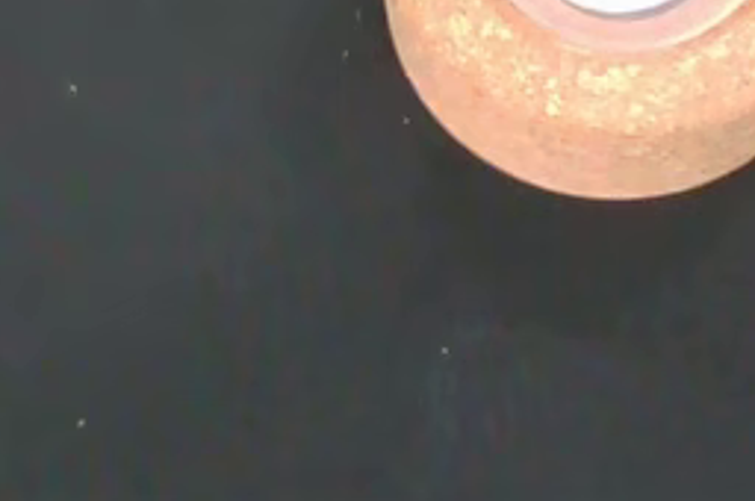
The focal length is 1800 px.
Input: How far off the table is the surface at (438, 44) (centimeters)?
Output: Around 2.7 cm
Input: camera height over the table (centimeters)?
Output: Around 28.3 cm
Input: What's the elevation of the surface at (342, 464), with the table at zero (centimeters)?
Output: Around 0.0 cm
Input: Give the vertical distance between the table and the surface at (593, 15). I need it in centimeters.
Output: Around 2.8 cm
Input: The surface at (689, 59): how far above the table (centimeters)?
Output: Around 2.7 cm
